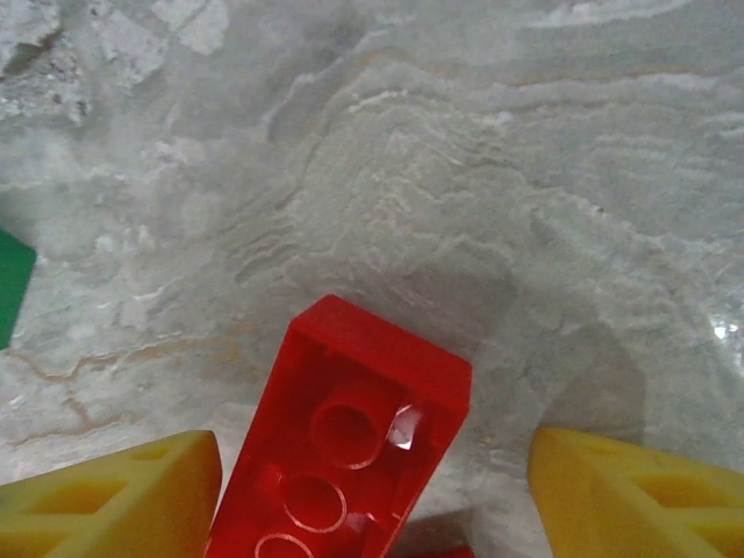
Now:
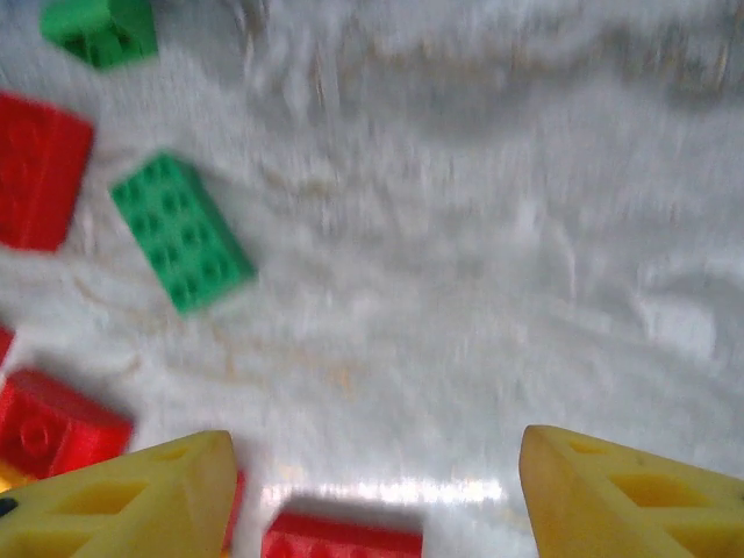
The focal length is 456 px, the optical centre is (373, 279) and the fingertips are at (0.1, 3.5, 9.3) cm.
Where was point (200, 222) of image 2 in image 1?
out of view
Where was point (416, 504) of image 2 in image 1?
[441, 512]
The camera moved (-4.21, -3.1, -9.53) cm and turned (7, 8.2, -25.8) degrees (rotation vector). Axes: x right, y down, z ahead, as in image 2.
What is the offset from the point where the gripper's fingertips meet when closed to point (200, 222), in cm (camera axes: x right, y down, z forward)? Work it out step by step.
In image 1: out of view, so can't triangulate
Estimated depth ~ 18.3 cm
Right of the camera = (x - centre x) * depth / focal length = (200 - 373) * 18.3 / 456 = -6.9 cm
Down from the camera = (y - centre y) * depth / focal length = (222 - 279) * 18.3 / 456 = -2.3 cm
Offset = (right, down, depth) - fingertips = (-6.9, -2.3, 18.3) - (0.1, 3.5, 9.3) = (-7.0, -5.8, 9.0) cm
Is that point where the fingertips would close? no
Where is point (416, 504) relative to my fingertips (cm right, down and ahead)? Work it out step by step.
In image 1: (441, 512)
Lens distortion: small
Corrected for the turn = (441, 512) rotated by (-7, -8.2, 25.8) degrees = (250, 579)
Disparity in x = 250 - 416 = -166 px
Pixels from centre = 250 - 373 = -123 px
Depth = (focal length * move right - pixels from centre * move ahead) / disparity = (456 * (-4.21) - (-123) * (-9.53)) / (-166) = (-1919.76 - 1172.19) / (-166) = -3091.95 / (-166) = 18.6 cm
Right of the camera = (x - centre x) * depth / focal length = (416 - 373) * 18.6 / 456 = 1.8 cm
Down from the camera = (y - centre y) * depth / focal length = (504 - 279) * 18.6 / 456 = 9.2 cm
Offset = (right, down, depth) - fingertips = (1.8, 9.2, 18.6) - (0.1, 3.5, 9.3) = (1.7, 5.7, 9.3) cm
Is that point where the fingertips would close? no
